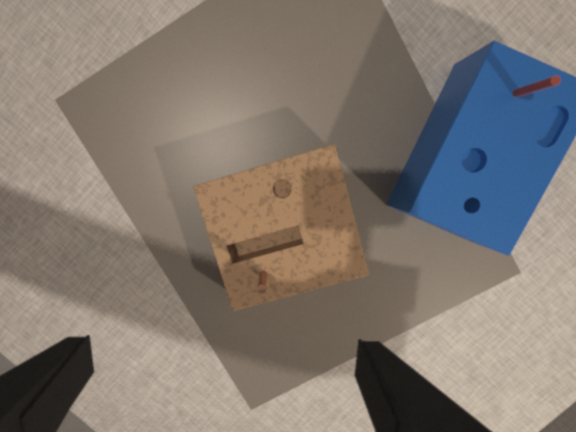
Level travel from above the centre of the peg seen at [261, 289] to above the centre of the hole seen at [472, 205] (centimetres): 15.1
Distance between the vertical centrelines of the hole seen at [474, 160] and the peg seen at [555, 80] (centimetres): 4.8
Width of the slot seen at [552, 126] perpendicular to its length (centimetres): 1.5
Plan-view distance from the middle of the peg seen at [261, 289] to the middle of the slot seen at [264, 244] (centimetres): 2.3
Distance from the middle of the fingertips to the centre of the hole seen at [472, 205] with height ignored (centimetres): 15.2
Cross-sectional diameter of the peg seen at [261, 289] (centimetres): 0.6
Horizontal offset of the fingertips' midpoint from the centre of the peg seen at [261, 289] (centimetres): 2.1
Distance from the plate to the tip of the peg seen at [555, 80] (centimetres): 3.2
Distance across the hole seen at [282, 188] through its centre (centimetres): 1.4
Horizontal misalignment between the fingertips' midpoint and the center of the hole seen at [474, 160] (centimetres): 16.1
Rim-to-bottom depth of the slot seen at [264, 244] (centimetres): 2.2
